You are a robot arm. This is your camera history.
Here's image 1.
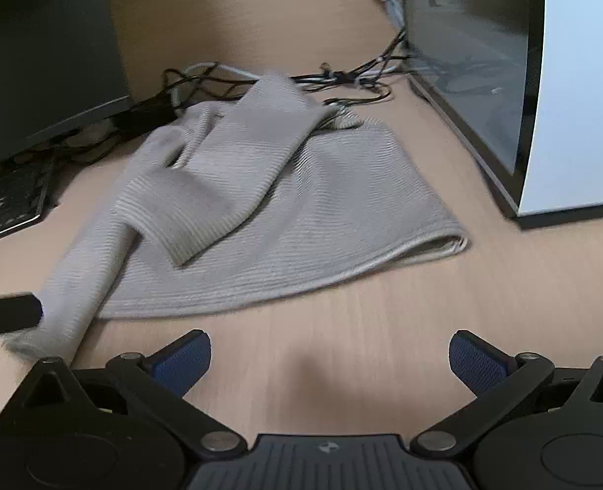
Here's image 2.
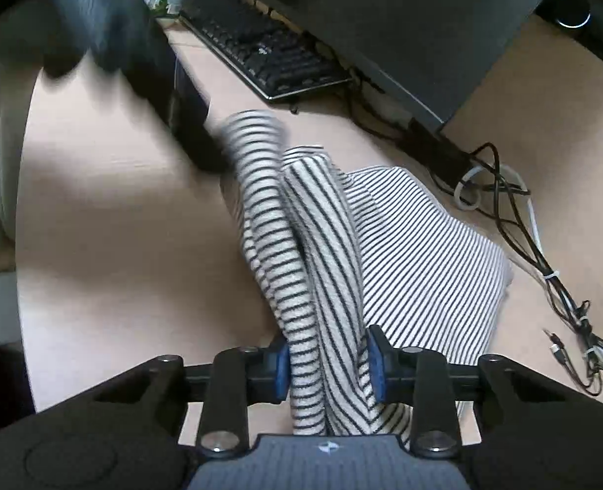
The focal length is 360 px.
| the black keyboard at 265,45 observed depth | 48.6 cm |
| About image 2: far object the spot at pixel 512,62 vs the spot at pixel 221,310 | the spot at pixel 512,62 |
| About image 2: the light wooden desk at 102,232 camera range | 21.3 cm |
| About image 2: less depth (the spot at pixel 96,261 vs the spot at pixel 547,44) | the spot at pixel 96,261 |
